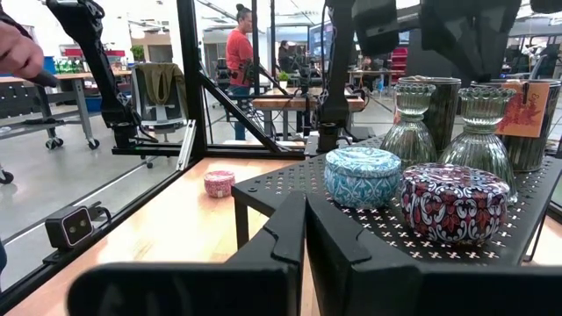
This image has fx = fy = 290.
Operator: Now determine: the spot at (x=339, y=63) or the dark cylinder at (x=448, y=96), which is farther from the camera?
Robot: the spot at (x=339, y=63)
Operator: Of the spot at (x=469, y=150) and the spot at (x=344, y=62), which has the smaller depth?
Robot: the spot at (x=469, y=150)
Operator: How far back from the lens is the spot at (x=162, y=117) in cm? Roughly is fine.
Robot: ~235 centimetres
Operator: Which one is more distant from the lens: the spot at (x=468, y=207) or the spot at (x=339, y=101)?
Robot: the spot at (x=339, y=101)
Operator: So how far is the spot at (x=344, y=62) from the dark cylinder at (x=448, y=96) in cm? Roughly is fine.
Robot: ~38 centimetres
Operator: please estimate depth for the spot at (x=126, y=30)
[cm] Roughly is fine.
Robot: ~387 centimetres
